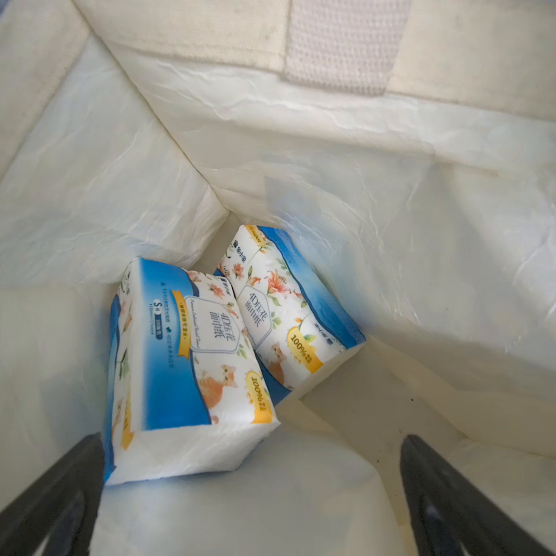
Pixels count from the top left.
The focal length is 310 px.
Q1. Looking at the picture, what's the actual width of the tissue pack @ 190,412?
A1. To fit around the tissue pack @ 190,412, the fingers should spread 9.7 cm.

